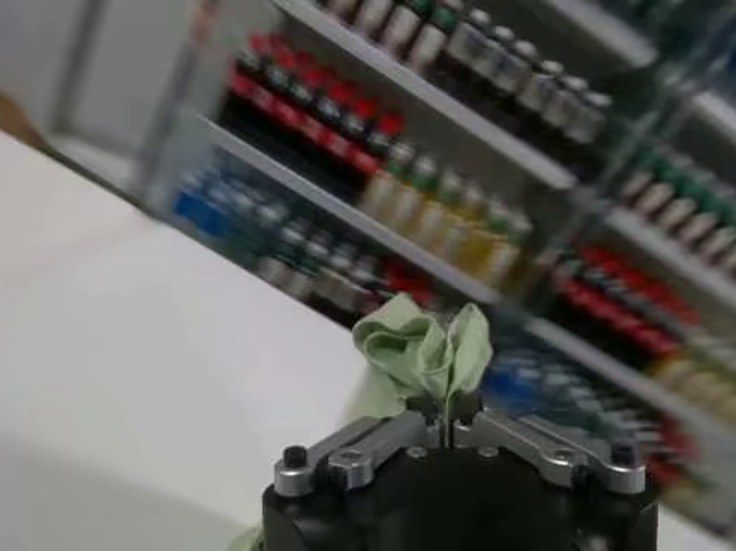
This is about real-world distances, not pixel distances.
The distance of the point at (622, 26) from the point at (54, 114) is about 1986 millimetres.
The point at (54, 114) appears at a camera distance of 1988 millimetres.
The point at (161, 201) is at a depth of 1385 millimetres.
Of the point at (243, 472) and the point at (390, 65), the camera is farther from the point at (390, 65).
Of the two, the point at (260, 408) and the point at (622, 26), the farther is the point at (622, 26).
